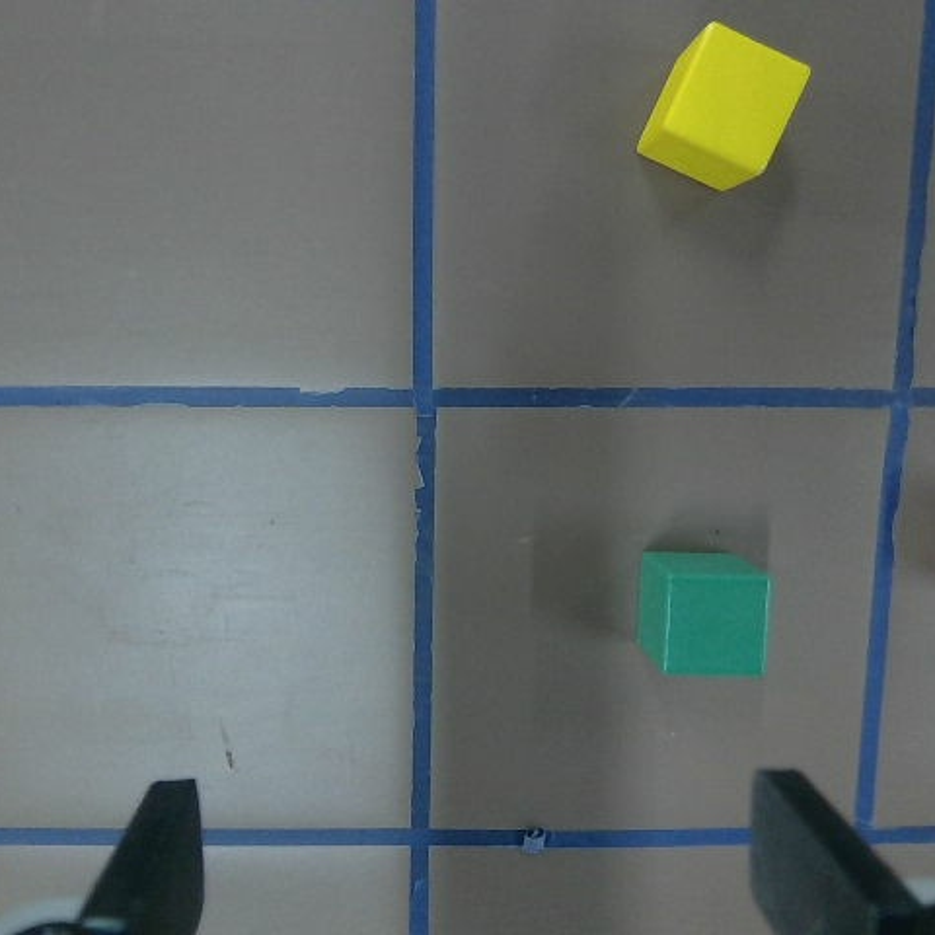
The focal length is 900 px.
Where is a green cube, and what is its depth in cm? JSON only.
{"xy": [702, 598], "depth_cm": 43.3}
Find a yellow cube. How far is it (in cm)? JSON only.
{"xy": [729, 98], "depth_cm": 39.9}
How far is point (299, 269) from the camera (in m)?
0.44
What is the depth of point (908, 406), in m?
0.48
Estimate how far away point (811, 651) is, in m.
0.50
